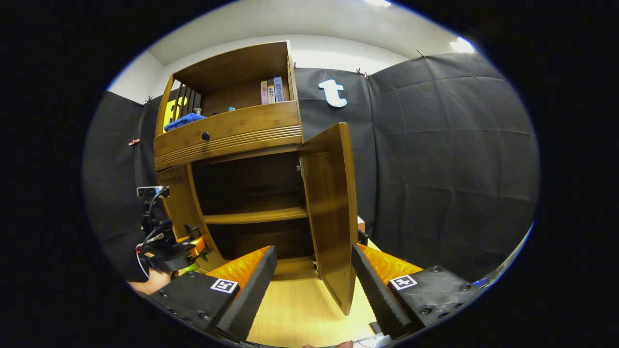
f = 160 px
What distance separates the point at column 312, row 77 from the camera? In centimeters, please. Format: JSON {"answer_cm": 94.0}
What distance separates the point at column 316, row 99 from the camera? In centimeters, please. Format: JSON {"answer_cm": 95.6}
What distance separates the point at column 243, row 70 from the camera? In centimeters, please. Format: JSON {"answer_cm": 56.3}
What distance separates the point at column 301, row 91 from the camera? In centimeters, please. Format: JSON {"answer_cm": 92.6}
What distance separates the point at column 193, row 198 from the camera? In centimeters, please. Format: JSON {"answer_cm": 39.4}
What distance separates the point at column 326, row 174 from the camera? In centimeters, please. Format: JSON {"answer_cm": 22.3}
